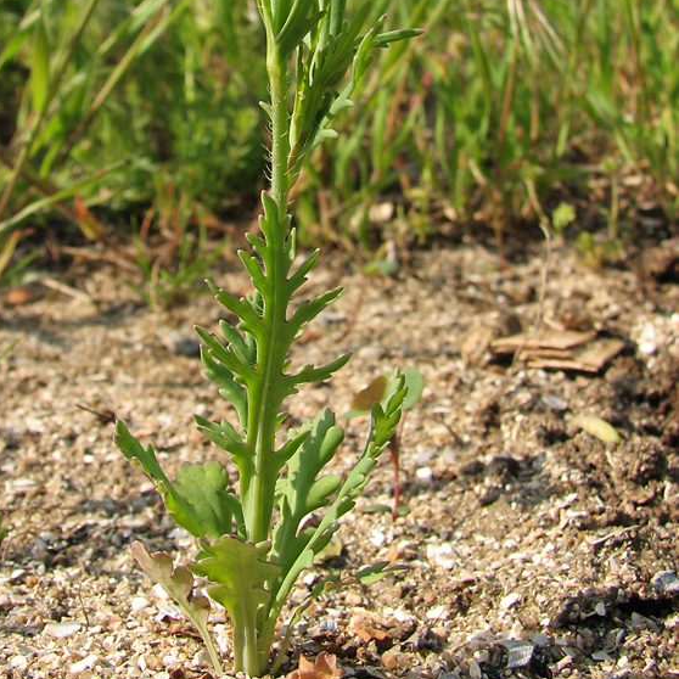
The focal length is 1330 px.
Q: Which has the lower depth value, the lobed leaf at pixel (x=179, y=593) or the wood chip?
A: The lobed leaf.
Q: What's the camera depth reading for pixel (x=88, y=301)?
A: Roughly 19.9 in.
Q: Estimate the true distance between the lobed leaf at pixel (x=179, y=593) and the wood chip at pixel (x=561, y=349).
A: Roughly 6.7 in.
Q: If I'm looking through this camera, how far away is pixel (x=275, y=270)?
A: Roughly 11.0 in.
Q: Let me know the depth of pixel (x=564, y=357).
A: Roughly 16.5 in.
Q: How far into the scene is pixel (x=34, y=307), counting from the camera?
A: Roughly 19.7 in.
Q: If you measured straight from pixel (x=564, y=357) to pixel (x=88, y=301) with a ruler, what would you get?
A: Roughly 7.2 in.
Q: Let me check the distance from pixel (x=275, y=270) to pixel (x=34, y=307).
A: Roughly 9.4 in.
